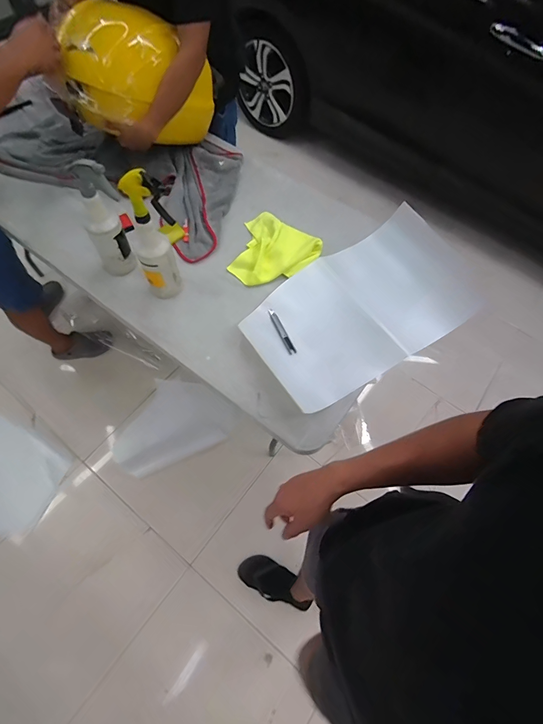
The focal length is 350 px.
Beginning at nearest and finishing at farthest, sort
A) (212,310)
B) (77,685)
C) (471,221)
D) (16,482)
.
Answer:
(212,310) → (77,685) → (16,482) → (471,221)

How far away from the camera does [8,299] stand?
1.189 m

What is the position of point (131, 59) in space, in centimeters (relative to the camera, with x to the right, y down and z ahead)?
(-37.1, -79.9, 93.4)

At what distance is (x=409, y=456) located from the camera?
477mm

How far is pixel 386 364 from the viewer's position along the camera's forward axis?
865 millimetres

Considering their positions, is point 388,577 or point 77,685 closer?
point 388,577

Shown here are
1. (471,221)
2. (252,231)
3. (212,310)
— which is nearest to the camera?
(212,310)

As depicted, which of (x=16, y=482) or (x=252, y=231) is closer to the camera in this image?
(x=252, y=231)

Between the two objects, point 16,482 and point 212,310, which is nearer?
point 212,310

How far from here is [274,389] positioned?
83.2 centimetres

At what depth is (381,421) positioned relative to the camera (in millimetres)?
1828

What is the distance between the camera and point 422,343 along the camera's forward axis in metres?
1.033

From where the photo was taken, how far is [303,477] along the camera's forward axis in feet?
1.823

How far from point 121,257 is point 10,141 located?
687mm

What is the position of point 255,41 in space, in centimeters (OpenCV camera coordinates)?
(-8.7, -178.1, 196.9)

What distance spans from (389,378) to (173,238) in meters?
1.196

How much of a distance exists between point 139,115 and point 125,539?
1434 millimetres

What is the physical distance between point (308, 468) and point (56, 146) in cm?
148.0

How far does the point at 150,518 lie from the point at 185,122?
55.27 inches

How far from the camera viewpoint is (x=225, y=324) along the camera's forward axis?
0.929 m

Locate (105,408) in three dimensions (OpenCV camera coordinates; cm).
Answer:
(-72.5, 20.1, 154.2)

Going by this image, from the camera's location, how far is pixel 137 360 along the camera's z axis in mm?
1619

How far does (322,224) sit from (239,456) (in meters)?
0.934
